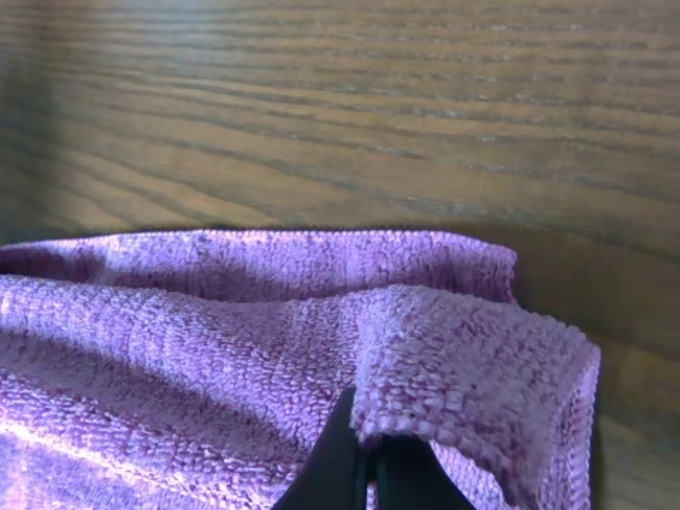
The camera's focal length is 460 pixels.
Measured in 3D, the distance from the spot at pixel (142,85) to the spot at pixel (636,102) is 20.2cm.
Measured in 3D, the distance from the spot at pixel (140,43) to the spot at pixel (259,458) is 19.6cm.
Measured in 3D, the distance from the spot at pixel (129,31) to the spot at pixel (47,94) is 6.1cm.
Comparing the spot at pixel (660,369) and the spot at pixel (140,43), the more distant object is the spot at pixel (140,43).
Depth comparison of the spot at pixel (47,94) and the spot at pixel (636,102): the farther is the spot at pixel (47,94).
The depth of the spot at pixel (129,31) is 22.8cm.
